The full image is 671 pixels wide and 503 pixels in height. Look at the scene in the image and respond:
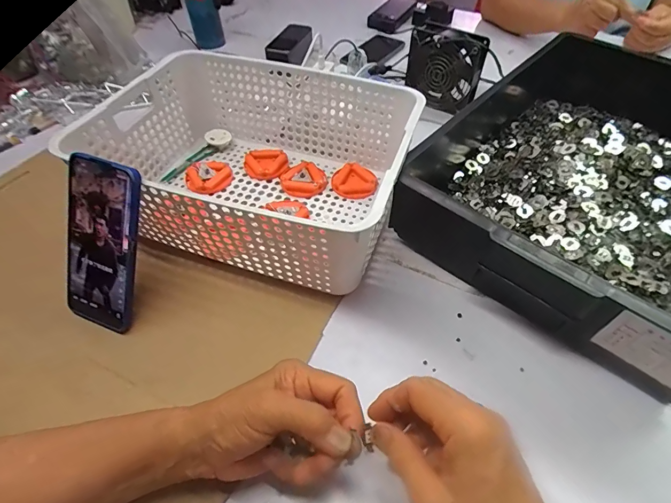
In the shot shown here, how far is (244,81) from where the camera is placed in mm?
547

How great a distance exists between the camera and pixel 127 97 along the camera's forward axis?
0.462 metres

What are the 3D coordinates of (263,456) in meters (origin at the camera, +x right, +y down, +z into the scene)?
(-0.051, 0.146, 0.272)

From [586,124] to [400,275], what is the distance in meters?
0.357

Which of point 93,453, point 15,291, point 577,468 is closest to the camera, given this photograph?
point 93,453

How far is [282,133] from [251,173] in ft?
0.281

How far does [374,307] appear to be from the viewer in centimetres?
42.3

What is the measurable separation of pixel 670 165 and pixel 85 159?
0.694 meters

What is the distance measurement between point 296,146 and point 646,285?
1.510 ft

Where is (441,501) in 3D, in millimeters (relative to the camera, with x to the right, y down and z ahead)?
(58, 136, 208)

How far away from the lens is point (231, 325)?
39.8 cm

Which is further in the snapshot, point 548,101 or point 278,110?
point 548,101

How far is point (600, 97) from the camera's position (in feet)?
2.247

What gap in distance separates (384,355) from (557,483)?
0.172 metres

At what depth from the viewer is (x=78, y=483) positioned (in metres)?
0.257

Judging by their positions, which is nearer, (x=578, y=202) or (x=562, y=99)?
(x=578, y=202)

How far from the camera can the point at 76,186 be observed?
35.3cm

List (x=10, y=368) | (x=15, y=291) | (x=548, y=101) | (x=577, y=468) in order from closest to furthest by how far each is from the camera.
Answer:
(x=577, y=468), (x=10, y=368), (x=15, y=291), (x=548, y=101)

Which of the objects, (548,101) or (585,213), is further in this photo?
(548,101)

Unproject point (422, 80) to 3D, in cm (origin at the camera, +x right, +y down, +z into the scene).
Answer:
(15.3, -30.0, 67.0)

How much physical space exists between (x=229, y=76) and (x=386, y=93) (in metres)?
0.226

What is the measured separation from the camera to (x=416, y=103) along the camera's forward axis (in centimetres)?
44.0

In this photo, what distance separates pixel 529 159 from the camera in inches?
20.42
